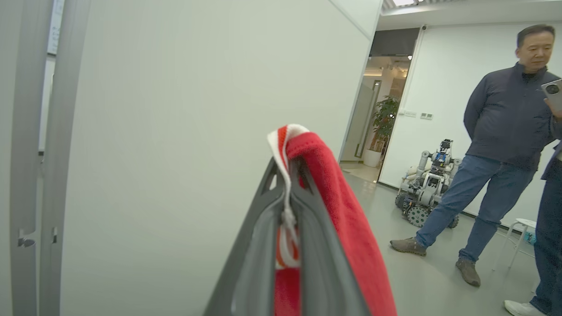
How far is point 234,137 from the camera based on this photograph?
24.76 inches

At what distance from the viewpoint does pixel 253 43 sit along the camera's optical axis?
583mm

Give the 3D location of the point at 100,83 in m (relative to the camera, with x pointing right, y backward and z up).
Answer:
(-0.339, -0.403, 0.139)

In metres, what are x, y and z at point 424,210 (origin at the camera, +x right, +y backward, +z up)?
(1.635, -2.562, -0.600)

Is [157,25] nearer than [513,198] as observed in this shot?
Yes

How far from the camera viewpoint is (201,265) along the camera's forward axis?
0.669 m

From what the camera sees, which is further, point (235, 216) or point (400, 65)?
point (400, 65)

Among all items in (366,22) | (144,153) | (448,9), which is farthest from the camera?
(448,9)

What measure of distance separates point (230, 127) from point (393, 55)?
435.3cm

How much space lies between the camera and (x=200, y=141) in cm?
56.7

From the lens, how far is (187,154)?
1.814ft

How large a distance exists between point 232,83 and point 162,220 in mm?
388

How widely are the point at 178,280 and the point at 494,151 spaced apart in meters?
2.127

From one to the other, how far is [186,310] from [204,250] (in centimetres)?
20.0

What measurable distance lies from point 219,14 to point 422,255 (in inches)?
90.67

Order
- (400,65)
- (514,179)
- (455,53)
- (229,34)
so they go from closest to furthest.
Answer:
(229,34), (514,179), (455,53), (400,65)

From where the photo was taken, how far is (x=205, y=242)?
65.9 centimetres

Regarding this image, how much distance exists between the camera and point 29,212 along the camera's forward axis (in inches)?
15.15

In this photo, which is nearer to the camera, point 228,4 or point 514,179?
point 228,4

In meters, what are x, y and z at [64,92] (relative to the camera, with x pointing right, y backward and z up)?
(-0.376, -0.367, 0.114)

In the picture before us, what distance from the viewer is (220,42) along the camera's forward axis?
1.727 feet

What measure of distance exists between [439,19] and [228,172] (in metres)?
4.322

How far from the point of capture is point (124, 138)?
0.457 meters
